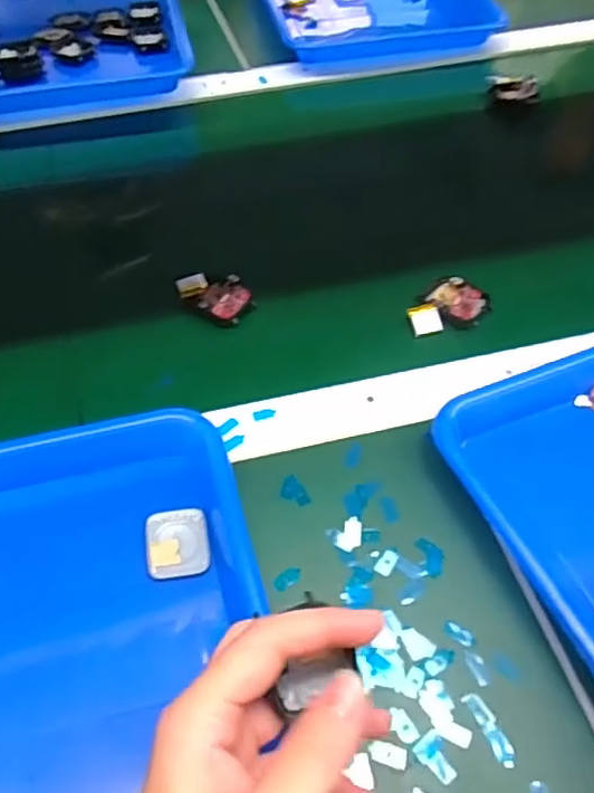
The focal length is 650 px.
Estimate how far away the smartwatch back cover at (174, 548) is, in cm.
36.0
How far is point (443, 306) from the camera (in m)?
0.464
